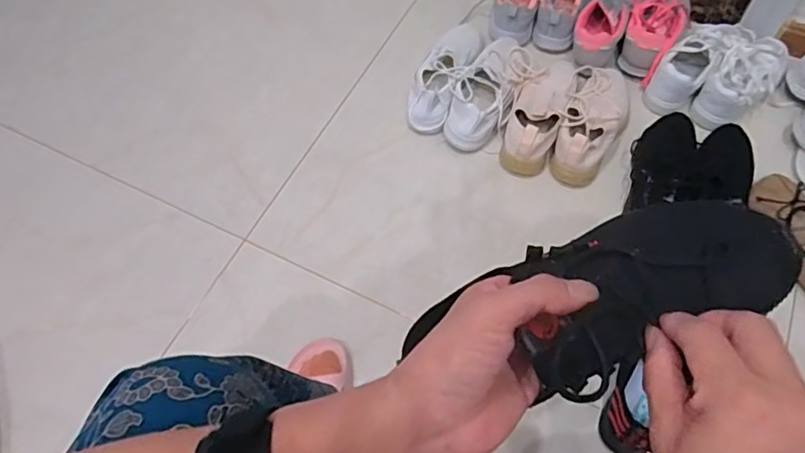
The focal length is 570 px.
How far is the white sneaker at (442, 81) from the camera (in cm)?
103.4
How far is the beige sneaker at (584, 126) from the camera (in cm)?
97.2
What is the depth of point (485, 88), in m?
0.955
